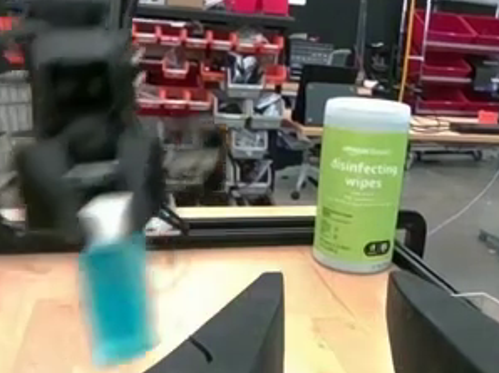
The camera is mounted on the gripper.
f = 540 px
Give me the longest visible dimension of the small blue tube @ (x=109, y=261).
6.5 centimeters.
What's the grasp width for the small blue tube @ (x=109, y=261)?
3.5 centimeters.
